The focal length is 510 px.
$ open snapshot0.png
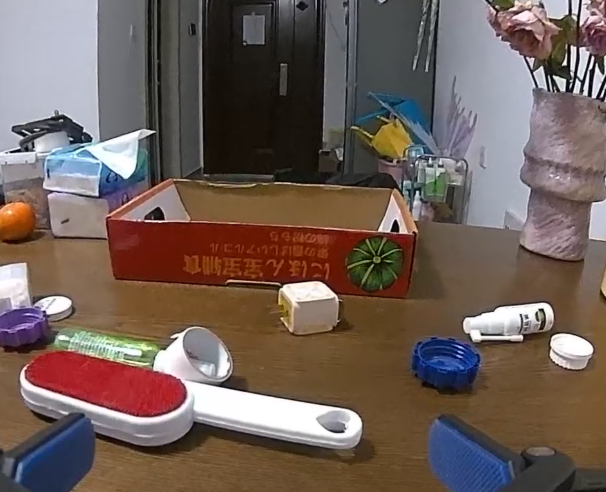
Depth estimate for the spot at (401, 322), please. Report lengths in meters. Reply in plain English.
Estimated at 0.476 metres.
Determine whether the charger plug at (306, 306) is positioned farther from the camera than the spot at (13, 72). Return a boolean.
false
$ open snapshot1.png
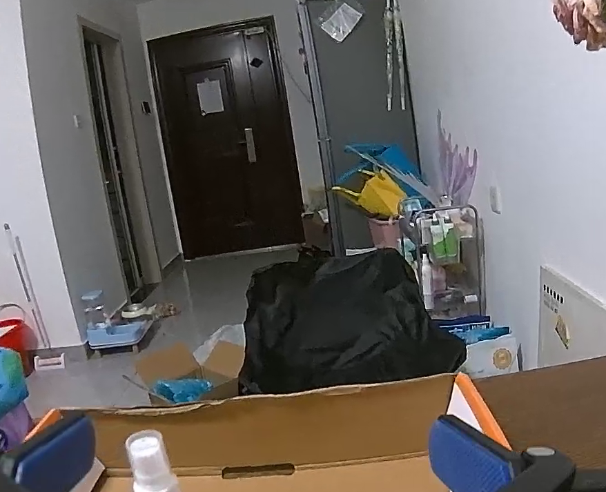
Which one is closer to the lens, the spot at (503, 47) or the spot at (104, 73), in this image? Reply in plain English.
Looks like the spot at (503, 47).
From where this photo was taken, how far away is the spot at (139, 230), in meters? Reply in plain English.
Roughly 3.842 metres from the viewpoint.
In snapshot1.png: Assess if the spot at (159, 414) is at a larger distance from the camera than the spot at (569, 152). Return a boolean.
false
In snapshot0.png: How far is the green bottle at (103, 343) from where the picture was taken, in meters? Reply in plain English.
That's 0.356 metres.
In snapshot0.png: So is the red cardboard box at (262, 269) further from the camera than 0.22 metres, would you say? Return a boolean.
true
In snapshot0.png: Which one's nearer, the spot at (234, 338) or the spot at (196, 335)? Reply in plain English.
That would be the spot at (196, 335).
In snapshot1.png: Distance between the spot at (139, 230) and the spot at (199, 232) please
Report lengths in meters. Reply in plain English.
Close to 0.943 metres.
